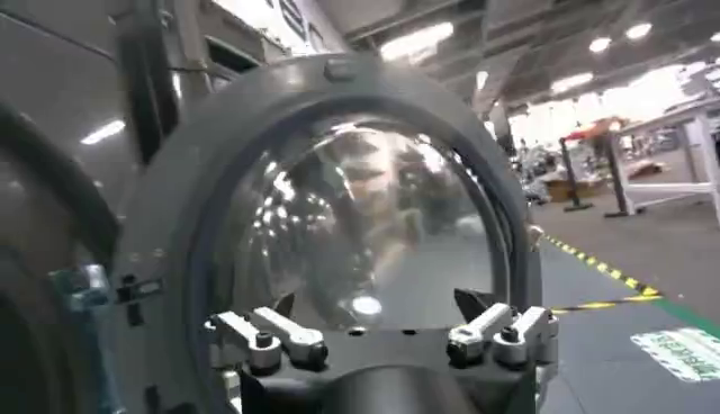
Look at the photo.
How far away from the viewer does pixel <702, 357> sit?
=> Pixel <702, 357> sits about 1.110 m away.
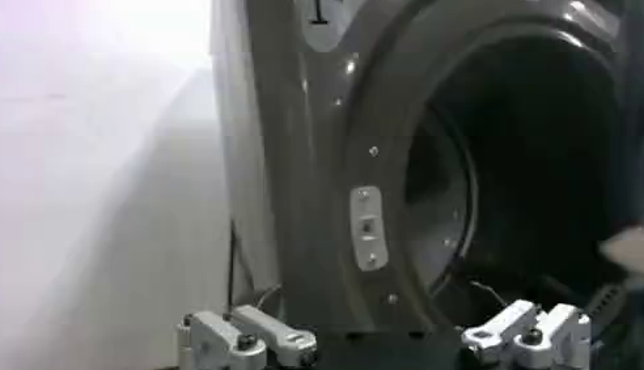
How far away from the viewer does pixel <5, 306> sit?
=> Pixel <5, 306> sits about 1.065 m away.
